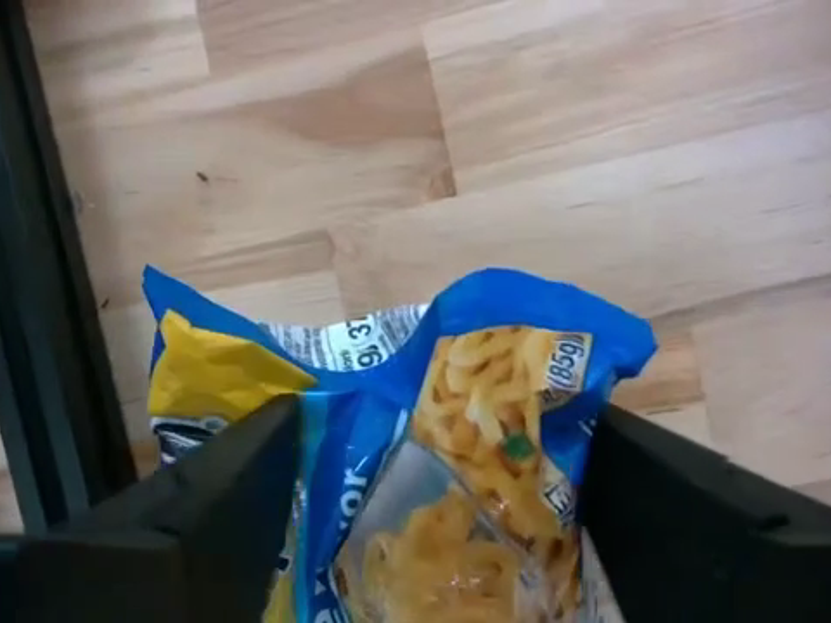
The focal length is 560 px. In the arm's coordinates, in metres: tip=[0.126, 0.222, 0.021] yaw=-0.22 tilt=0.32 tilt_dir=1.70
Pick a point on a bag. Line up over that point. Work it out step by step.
Bag: pixel (341, 417)
Where the gripper would land: (432, 415)
Gap right in the picture ≈ -0.014 m
Gap up in the picture ≈ 0.003 m
Picture right, in the arm's axes = (cos(yaw), sin(yaw)) = (cos(-0.22), sin(-0.22)) = (0.976, -0.218)
Picture up, in the arm's axes = (-sin(yaw), cos(yaw)) = (0.218, 0.976)
Move = gap right × picture right + gap up × picture up = -0.014 × (0.976, -0.218) + 0.003 × (0.218, 0.976) = (-0.013, 0.006) m
New position = tip + move = (0.126, 0.222) + (-0.013, 0.006) = (0.113, 0.228) m
Distance to move = √((-0.013)² + 0.006²) = 0.014 m
Lined up already (within 0.02 m)? 0.014 < 0.02, so yes
